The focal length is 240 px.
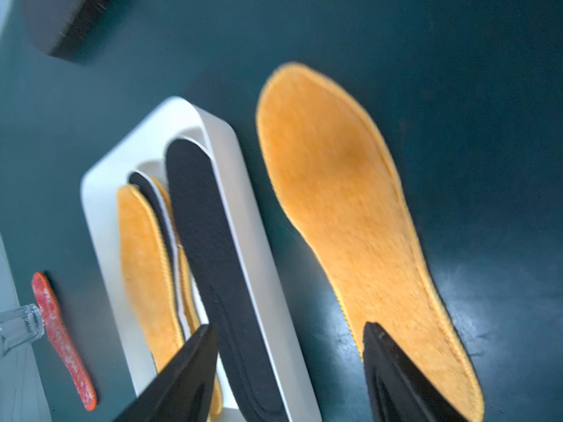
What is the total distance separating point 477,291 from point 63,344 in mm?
568

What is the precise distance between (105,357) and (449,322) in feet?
1.40

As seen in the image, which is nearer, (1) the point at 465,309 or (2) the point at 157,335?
(1) the point at 465,309

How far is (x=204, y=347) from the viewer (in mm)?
85

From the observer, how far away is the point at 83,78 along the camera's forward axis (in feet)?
0.89

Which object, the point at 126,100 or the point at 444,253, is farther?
the point at 126,100

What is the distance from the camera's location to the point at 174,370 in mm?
70

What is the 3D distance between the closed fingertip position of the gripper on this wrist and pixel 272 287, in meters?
0.07

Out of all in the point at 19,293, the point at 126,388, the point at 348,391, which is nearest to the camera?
the point at 348,391

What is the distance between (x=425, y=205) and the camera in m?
0.13

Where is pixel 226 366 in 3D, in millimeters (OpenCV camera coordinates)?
(-44, 116, 191)

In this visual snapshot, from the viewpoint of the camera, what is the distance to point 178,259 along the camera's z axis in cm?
20.3

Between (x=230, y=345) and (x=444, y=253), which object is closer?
(x=444, y=253)

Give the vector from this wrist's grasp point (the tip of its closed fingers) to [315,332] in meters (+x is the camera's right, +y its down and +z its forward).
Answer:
(0.020, 0.032, 0.078)

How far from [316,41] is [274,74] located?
33 millimetres

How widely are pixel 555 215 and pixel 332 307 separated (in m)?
0.12

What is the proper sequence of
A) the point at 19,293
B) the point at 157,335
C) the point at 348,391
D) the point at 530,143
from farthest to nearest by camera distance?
the point at 19,293 → the point at 157,335 → the point at 348,391 → the point at 530,143

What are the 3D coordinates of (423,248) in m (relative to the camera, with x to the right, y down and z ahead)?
(0.079, 0.019, 0.133)

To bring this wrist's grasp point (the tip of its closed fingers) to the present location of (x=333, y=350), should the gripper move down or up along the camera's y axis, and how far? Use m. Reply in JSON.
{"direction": "down", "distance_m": 0.041}

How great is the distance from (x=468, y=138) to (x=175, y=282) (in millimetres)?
223

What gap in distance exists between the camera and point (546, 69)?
0.10 m

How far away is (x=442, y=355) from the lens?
135 millimetres

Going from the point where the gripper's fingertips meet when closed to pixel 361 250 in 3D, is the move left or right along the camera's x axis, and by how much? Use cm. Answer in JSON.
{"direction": "right", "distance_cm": 4.4}

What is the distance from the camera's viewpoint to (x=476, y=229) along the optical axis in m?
0.12

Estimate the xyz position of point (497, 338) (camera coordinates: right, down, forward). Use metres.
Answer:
(0.111, 0.061, 0.123)

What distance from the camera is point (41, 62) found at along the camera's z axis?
1.034 feet

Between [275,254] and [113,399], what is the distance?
369 millimetres
